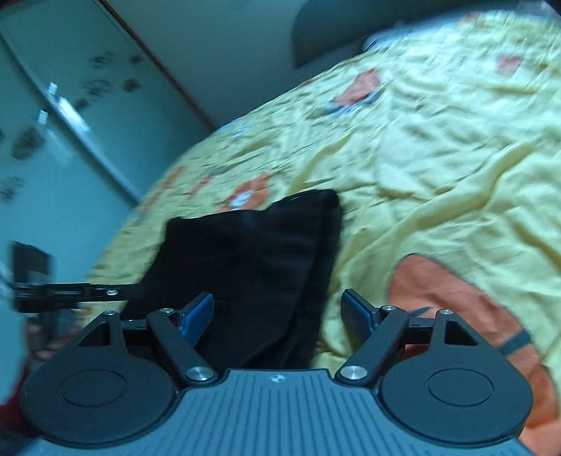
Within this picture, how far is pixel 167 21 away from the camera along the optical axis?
1.12 m

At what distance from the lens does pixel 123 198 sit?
1.12 metres

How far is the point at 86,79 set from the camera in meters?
0.95

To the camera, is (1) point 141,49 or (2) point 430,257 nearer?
(2) point 430,257

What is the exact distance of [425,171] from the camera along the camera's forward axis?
17.9 centimetres

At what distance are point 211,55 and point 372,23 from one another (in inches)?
37.08

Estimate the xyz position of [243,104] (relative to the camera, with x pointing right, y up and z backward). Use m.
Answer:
(-0.212, 0.825, -1.514)

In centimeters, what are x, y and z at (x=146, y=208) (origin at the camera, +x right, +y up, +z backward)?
(-36.5, 7.4, -67.1)

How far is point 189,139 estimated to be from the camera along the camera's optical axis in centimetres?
152.1

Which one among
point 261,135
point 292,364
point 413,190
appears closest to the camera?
point 292,364

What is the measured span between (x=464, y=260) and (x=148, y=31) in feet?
6.43

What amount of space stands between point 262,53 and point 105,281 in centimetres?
137.9

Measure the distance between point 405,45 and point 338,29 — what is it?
2.636ft

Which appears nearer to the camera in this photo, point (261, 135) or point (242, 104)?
point (261, 135)

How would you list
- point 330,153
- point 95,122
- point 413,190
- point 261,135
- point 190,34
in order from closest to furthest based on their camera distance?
point 413,190 → point 330,153 → point 261,135 → point 95,122 → point 190,34

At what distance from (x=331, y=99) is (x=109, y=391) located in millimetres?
477

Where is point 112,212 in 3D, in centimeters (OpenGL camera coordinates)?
(-77.8, 10.8, -106.8)

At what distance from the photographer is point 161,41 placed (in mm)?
1237

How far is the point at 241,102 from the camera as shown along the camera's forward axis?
1.51 meters

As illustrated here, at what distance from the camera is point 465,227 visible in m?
0.13

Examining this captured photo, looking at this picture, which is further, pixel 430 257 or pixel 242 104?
pixel 242 104

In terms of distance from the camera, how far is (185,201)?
502 millimetres

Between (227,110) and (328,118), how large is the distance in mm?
1439
